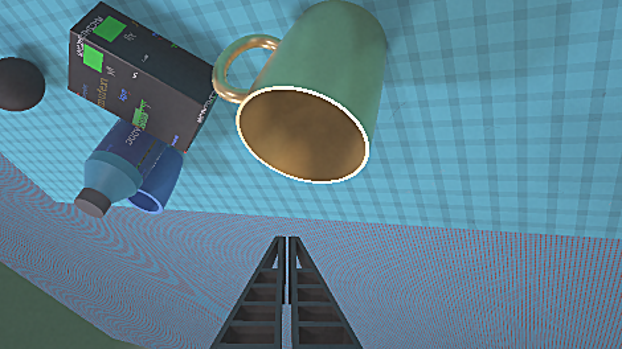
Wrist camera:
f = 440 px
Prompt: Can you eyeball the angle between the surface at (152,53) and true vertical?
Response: 0 deg

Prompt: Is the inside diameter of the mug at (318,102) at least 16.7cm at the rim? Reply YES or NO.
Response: NO

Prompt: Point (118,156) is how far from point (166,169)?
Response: 7.8cm

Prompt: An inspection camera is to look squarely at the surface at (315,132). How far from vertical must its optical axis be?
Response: 87 deg

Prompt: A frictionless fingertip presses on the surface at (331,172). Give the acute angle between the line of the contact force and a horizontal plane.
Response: 1 deg

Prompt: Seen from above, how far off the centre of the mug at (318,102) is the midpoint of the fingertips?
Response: 5.8cm

